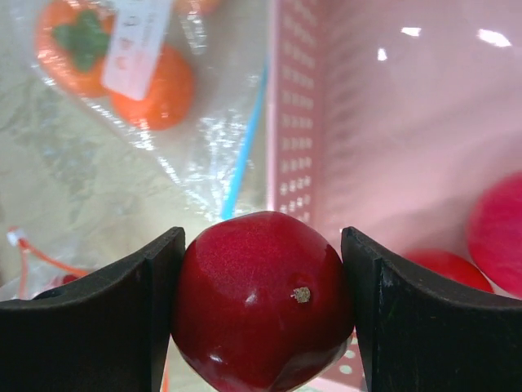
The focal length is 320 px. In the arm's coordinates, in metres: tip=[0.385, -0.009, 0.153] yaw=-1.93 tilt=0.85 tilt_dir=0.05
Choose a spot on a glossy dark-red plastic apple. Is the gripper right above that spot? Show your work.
Glossy dark-red plastic apple: pixel (263, 298)
Going straight down, the gripper lands at: (263, 234)
Error right in the picture ≈ 0.020 m
Error up in the picture ≈ -0.010 m
Picture right, in the arm's axes = (cos(yaw), sin(yaw)) = (cos(-1.93), sin(-1.93)) = (-0.352, -0.936)
Picture up, in the arm's axes = (-sin(yaw), cos(yaw)) = (0.936, -0.352)
Move = error right × picture right + error up × picture up = 0.020 × (-0.352, -0.936) + (-0.010) × (0.936, -0.352) = (-0.016, -0.015) m
New position = tip + move = (0.385, -0.009) + (-0.016, -0.015) = (0.369, -0.024) m
Length of the move = √((-0.016)² + (-0.015)²) = 0.022 m
Lined up (within 0.02 m)? 0.022 ≥ 0.02, so no
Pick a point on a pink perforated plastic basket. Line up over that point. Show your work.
Pink perforated plastic basket: pixel (391, 122)
Going straight down, the gripper lands at: (263, 234)
Error right in the picture ≈ 0.046 m
Error up in the picture ≈ 0.061 m
Picture right, in the arm's axes = (cos(yaw), sin(yaw)) = (cos(-1.93), sin(-1.93)) = (-0.352, -0.936)
Picture up, in the arm's axes = (-sin(yaw), cos(yaw)) = (0.936, -0.352)
Move = error right × picture right + error up × picture up = 0.046 × (-0.352, -0.936) + 0.061 × (0.936, -0.352) = (0.041, -0.065) m
New position = tip + move = (0.385, -0.009) + (0.041, -0.065) = (0.426, -0.074) m
Length of the move = √(0.041² + (-0.065)²) = 0.077 m
Lined up before the move (within 0.02 m)? 0.077 ≥ 0.02, so no
